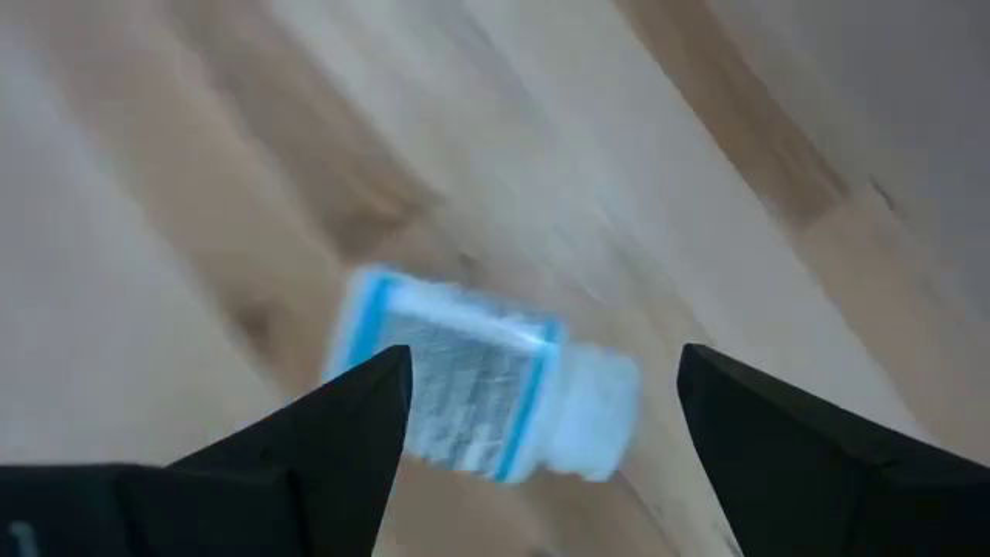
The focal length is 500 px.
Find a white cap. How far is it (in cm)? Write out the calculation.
Location: (590, 440)
Opposite edges: (583, 477), (607, 349)
Span in the image = sqrt((607 - 583)^2 + (477 - 349)^2) = 130 px
True span: about 4.5 cm
Distance from the camera = focal length * true span / span in the image = 500 * 4.5 / 130 = 17.3 cm
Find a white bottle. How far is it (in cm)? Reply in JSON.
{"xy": [489, 356], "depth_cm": 14.0}
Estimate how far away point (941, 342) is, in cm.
18.1
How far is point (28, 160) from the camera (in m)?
0.17
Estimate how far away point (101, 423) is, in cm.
16.9
